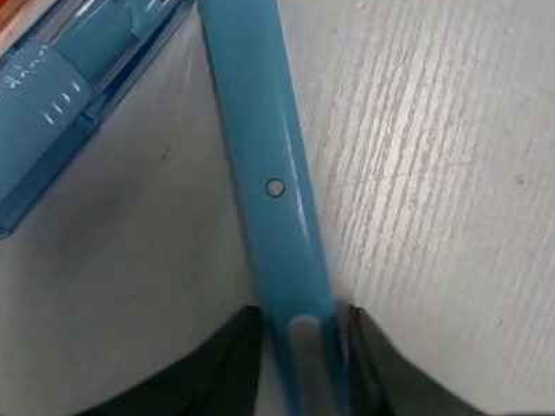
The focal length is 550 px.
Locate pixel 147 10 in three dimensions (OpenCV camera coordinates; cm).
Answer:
(-3.0, -4.6, 13.4)

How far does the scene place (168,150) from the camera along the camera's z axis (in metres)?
0.145

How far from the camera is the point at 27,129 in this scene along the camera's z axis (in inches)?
5.20

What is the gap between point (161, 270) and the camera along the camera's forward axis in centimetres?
14.8

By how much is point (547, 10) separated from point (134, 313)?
0.446 feet

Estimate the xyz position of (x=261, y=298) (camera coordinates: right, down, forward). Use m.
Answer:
(-0.004, 0.024, 0.143)

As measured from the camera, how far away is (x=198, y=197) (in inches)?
5.75

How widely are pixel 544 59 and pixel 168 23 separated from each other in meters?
0.098

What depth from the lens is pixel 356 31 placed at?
14.3cm

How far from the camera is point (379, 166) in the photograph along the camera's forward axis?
14.6 centimetres

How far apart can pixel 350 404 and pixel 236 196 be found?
0.062 m

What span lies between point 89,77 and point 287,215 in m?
0.056

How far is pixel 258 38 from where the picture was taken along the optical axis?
13.8cm

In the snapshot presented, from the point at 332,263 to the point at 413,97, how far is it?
49 millimetres

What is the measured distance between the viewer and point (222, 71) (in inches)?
5.46

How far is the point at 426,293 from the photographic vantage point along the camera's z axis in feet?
0.489

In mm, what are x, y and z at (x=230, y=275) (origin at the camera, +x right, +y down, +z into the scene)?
(-12, 18, 148)
